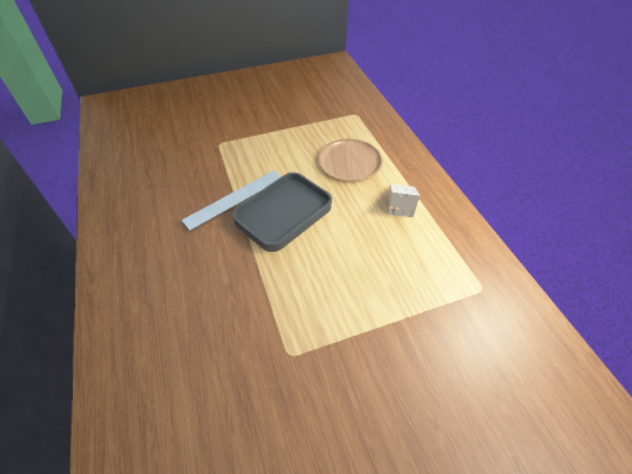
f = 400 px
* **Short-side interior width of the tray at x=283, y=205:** 10.9 cm
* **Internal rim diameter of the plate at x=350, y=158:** 12.6 cm
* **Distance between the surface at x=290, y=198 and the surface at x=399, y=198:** 20.5 cm
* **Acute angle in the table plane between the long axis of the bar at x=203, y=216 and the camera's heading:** 50 deg
